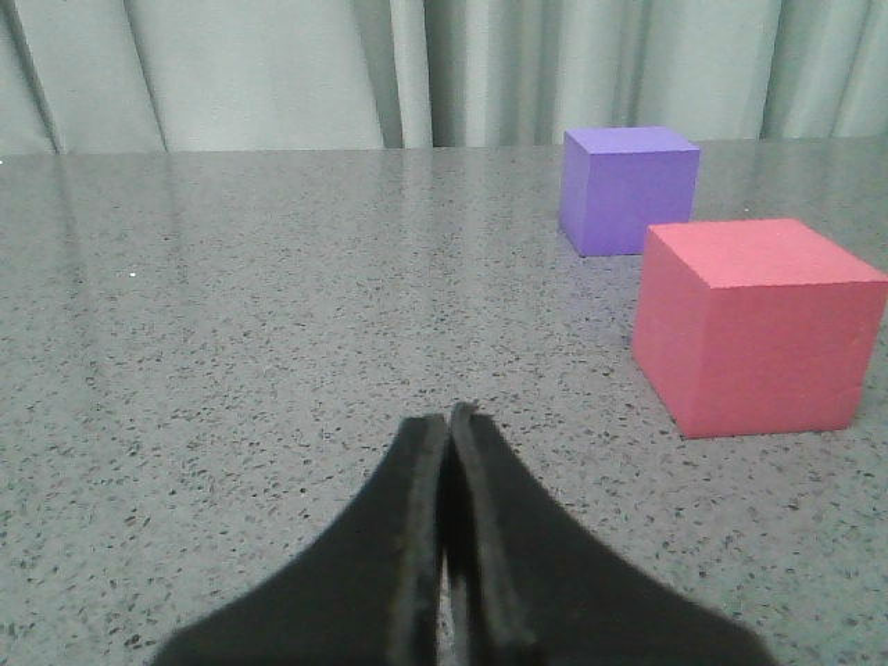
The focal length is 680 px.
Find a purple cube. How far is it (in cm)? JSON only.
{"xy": [630, 176], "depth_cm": 36.9}
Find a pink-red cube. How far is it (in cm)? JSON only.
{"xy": [759, 315], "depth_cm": 22.1}
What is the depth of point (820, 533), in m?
0.20
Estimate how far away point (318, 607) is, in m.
0.06
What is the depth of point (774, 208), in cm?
46.0
